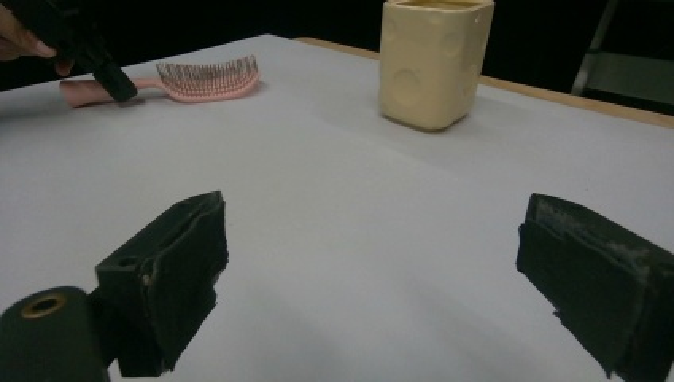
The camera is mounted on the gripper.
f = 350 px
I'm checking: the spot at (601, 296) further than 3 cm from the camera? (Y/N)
Y
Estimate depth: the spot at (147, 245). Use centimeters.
Depth: 6.6 cm.
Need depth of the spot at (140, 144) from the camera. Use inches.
It's roughly 13.1 in from the lens.
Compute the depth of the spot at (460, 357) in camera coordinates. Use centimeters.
Roughly 15.9 cm.
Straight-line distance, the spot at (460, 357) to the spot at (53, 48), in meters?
Best guess: 0.431 m.
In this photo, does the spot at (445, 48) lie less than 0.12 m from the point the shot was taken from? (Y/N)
N
